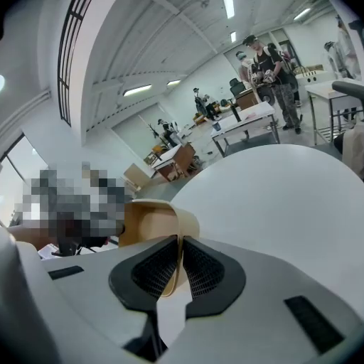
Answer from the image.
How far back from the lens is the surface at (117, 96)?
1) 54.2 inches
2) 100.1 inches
2
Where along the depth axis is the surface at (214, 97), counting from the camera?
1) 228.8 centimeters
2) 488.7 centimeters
2
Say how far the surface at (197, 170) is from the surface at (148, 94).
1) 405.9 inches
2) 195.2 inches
2
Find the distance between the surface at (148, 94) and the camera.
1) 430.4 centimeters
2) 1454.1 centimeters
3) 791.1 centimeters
1
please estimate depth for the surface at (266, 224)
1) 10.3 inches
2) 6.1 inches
2
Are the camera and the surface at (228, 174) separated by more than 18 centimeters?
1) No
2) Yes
2
